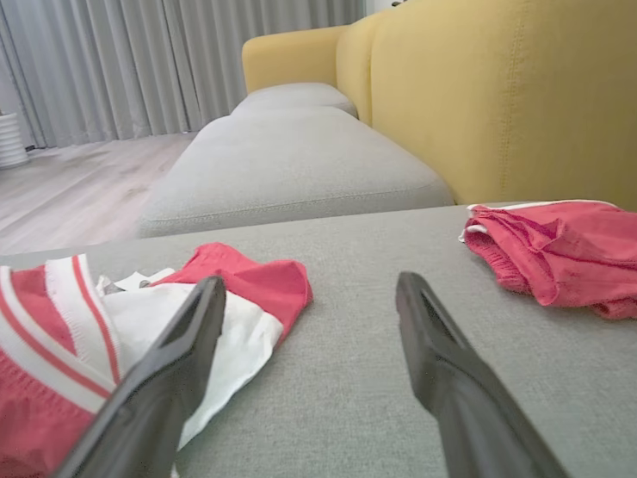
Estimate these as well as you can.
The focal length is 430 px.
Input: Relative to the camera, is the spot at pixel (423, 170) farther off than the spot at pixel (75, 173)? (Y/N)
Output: N
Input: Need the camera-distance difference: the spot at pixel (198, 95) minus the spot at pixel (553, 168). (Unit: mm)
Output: 3028 millimetres
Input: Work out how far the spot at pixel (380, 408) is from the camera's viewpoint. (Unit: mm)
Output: 231 millimetres
